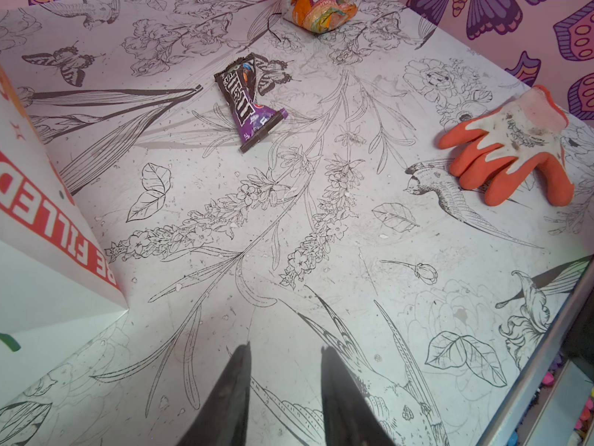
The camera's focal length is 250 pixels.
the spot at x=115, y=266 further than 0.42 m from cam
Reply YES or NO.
NO
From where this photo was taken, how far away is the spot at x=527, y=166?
0.300 m
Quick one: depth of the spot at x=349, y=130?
0.322 m
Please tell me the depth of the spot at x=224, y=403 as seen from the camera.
0.062 m
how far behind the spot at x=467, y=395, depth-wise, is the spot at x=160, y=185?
0.044 m
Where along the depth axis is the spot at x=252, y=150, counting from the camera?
0.286 m
